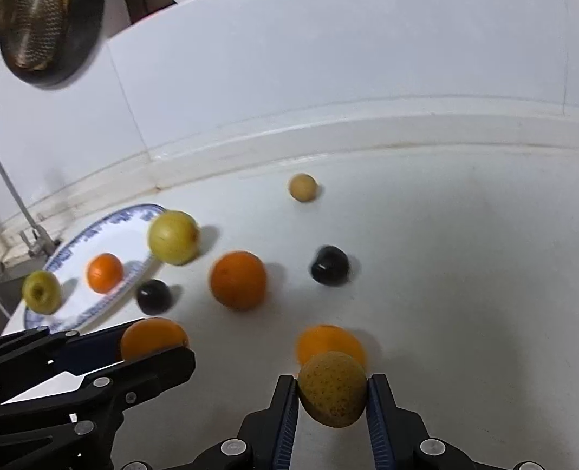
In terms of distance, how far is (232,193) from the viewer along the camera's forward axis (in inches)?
15.32

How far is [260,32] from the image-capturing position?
0.341 meters

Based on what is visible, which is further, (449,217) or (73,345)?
(449,217)

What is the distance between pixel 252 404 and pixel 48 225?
60.2cm

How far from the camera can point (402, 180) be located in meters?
0.323

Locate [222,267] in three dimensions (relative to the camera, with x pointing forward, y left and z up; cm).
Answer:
(22.2, 4.5, -2.1)

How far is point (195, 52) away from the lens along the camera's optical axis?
361 mm

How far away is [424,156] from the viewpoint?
36.0 cm

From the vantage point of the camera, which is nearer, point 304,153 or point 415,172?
point 415,172

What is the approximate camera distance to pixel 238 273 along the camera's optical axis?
0.709 ft

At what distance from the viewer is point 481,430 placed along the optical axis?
121 millimetres

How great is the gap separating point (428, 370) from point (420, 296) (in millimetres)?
55

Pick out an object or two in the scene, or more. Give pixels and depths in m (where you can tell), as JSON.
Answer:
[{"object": "tap", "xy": [16, 197]}, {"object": "speckled yellow-brown fruit", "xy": [332, 396], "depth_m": 0.097}]

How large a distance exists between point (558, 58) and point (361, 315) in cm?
41.5

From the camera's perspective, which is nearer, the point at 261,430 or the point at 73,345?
the point at 261,430

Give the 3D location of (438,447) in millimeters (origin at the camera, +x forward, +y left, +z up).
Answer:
(62, -35, -50)

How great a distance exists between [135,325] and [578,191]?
0.402 m

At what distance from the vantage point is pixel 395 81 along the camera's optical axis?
0.357 m
